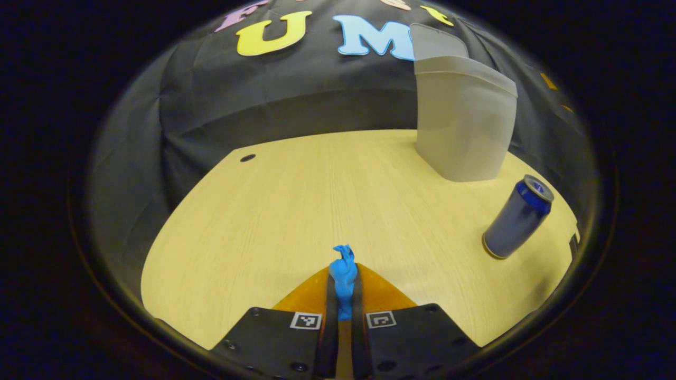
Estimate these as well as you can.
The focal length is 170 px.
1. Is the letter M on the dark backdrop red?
No, it's light blue.
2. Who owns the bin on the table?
I can't tell from the photo who owns the bin.
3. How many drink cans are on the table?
There is one drink can on the table.
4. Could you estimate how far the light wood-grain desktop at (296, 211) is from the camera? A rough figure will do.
26 centimetres
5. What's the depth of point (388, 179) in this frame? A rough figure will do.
32 centimetres
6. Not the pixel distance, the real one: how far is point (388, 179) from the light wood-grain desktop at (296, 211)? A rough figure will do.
19 centimetres
